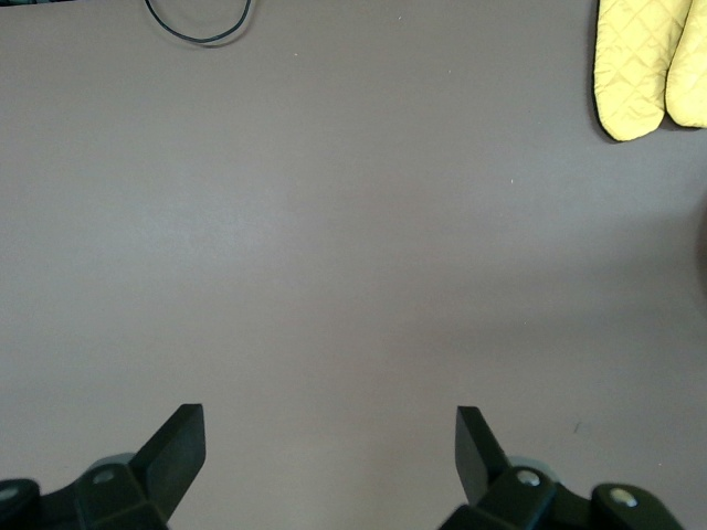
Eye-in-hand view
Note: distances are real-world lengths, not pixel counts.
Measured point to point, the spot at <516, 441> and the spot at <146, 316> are 569 mm apart.
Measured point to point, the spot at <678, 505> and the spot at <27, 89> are 1119 mm apart.
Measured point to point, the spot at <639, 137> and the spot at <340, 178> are 421 mm apart.
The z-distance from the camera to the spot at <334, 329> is 615 mm.
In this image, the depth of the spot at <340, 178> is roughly 603 mm.
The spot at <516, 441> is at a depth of 628 mm.
